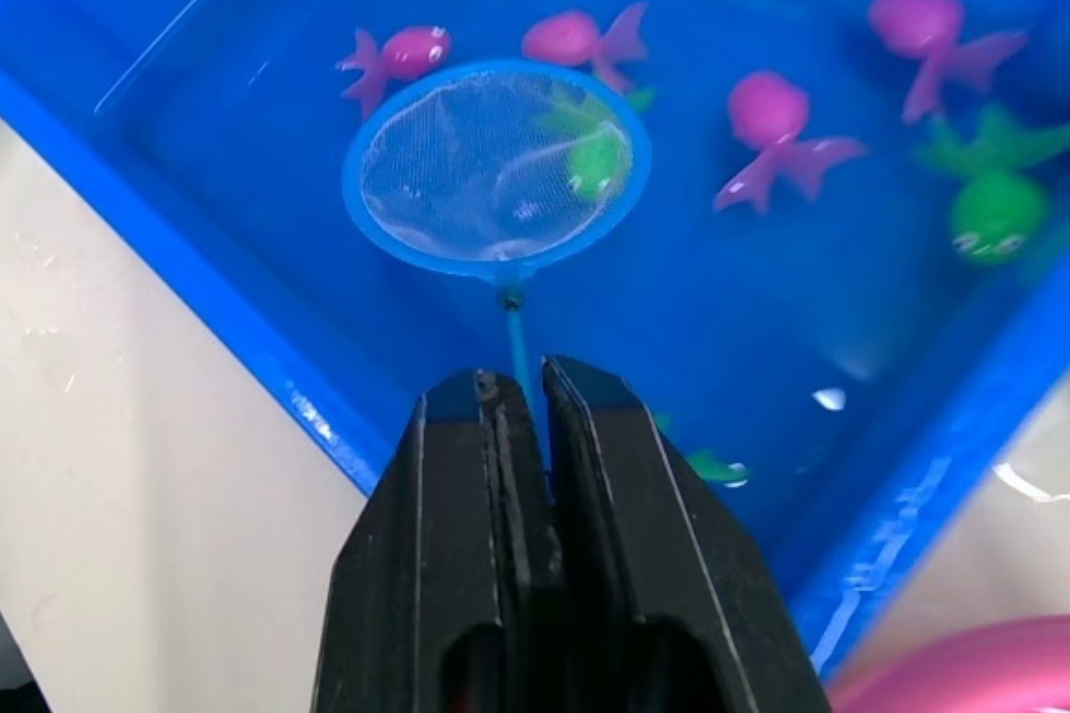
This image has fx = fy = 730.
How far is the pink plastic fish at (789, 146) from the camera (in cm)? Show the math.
Real size ≈ 2.9 cm
Opposite edges: (743, 141), (859, 156)
Size in pixels = √((859 - 743)² + (156 - 141)²) = 117 px
Depth = focal length · real size / size in pixels = 730 · 2.9 / 117 = 18.1 cm
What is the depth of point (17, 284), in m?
0.299
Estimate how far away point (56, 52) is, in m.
0.254
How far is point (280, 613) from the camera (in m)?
0.216
